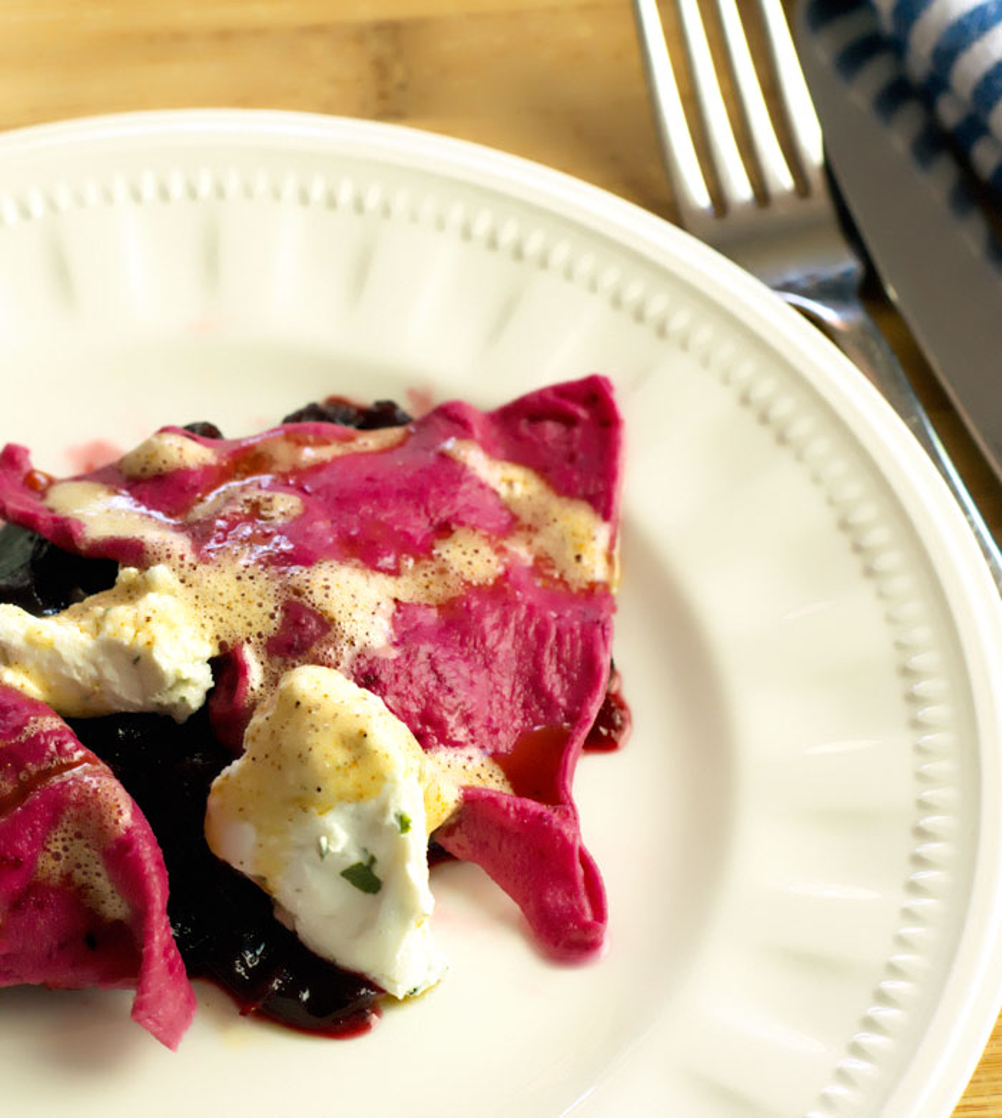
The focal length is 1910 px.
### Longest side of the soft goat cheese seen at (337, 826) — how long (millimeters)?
roughly 55 millimeters

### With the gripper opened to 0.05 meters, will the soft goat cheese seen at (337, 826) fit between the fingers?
yes

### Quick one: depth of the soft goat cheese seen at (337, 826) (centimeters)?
roughly 30.7 centimeters

